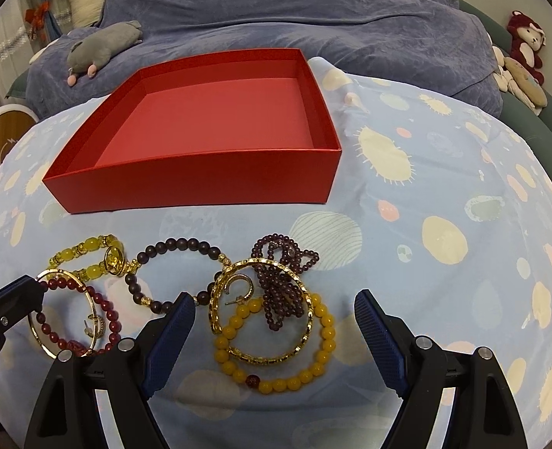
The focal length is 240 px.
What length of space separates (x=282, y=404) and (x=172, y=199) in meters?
0.149

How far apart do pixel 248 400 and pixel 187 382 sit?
36mm

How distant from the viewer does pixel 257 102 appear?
10.04 inches

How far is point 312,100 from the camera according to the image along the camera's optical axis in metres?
0.207

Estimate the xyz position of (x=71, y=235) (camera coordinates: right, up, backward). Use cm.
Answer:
(-18.4, -0.8, -15.6)

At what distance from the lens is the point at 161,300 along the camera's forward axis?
0.132 metres

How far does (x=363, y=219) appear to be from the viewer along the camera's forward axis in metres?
0.156

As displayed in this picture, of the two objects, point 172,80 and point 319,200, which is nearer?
point 319,200

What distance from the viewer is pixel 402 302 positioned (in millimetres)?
129

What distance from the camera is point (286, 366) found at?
4.39 inches

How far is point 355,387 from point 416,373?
2.34 inches

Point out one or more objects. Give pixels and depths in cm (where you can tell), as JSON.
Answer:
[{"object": "yellow bead bracelet", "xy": [274, 383]}, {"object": "red box", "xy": [205, 182], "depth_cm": 14.8}, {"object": "light-blue spotted cloth", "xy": [448, 213], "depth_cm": 17.0}, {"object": "gold bangle", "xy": [67, 315]}]

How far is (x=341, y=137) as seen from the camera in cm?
20.3

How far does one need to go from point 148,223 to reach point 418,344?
0.180 metres

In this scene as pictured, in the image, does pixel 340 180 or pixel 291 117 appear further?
pixel 291 117

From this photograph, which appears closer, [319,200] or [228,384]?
[228,384]

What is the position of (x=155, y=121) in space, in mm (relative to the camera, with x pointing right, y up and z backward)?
(-145, 125, -243)

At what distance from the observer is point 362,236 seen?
15.2cm
